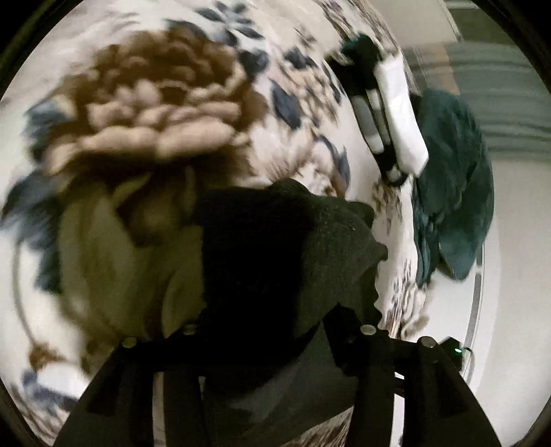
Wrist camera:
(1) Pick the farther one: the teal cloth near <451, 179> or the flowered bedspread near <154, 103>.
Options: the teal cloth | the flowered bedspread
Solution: the teal cloth
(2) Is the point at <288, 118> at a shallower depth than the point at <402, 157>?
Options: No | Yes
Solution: Yes
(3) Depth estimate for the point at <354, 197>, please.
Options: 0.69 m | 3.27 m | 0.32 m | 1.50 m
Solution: 0.32 m
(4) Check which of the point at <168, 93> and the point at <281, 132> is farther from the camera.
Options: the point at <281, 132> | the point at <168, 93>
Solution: the point at <281, 132>
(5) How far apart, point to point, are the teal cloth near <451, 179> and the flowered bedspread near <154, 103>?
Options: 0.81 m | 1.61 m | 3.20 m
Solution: 0.81 m
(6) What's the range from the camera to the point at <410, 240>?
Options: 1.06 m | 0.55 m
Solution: 0.55 m
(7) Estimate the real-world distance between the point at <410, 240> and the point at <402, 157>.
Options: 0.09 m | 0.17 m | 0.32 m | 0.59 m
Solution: 0.32 m
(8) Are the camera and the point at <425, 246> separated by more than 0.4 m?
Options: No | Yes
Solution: Yes
